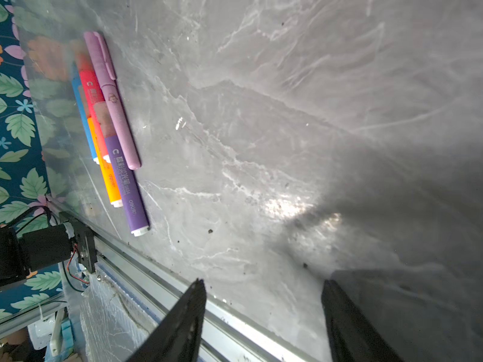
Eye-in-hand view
(1) Hey, is the lilac pen located at (94, 39) within 30 centimeters of your fingertips right now? Return JSON.
Solution: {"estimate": true}
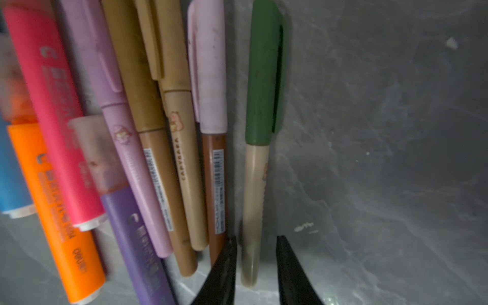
(2) Hey, is the smooth tan pen located at (121, 13) within 9.1 centimeters of your fingertips right now? Return JSON.
Solution: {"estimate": false}
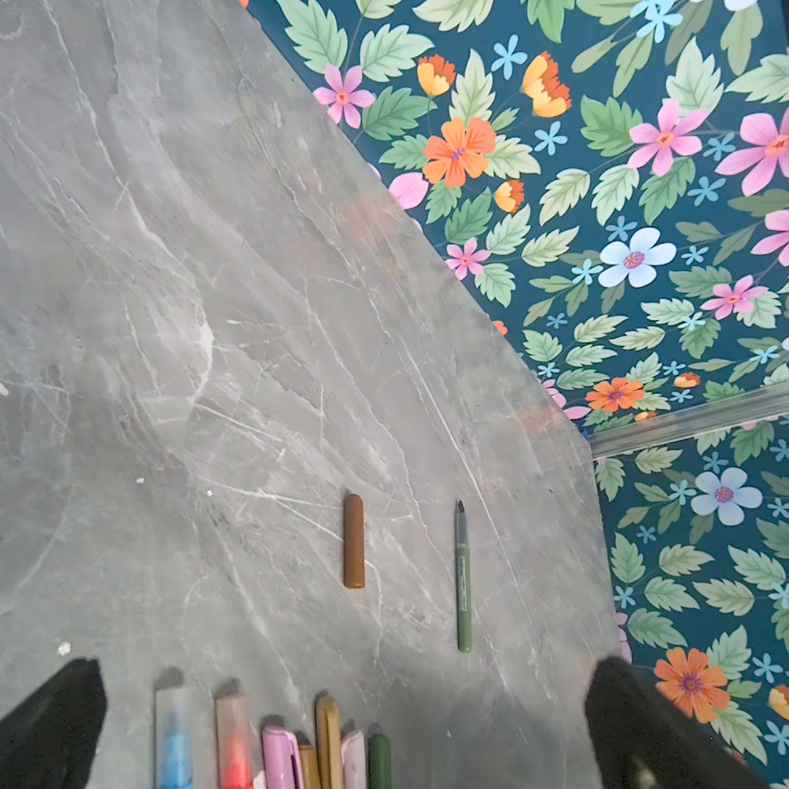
(3) Hey, is the brown pen cap located at (352, 500) within 50 centimeters of your fingertips right now? Return JSON.
Solution: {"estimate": true}
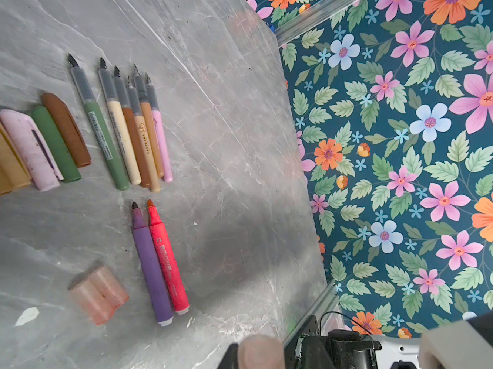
(4) Hey, is the red pen located at (164, 249) within 50 centimeters of your fingertips right now? Return JSON.
Solution: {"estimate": true}
